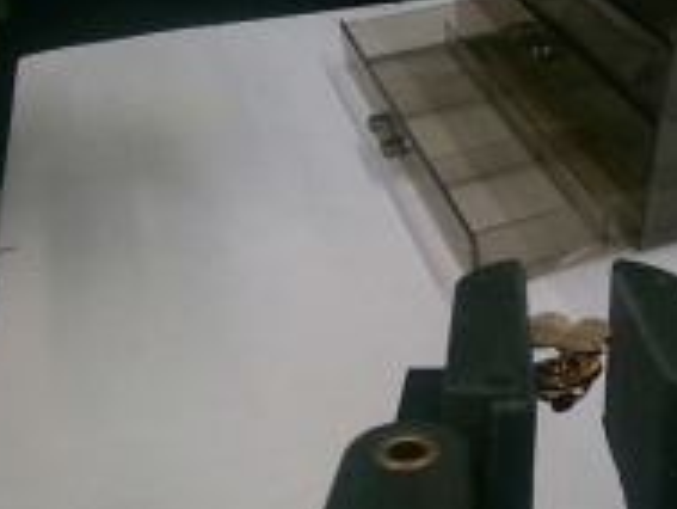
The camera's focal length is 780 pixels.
viewer distance to the spot at pixel [463, 19] = 50.0 cm
viewer distance to the spot at pixel [274, 51] = 53.3 cm
viewer distance to the spot at pixel [170, 295] = 35.8 cm
viewer distance to the spot at pixel [517, 109] = 42.9 cm
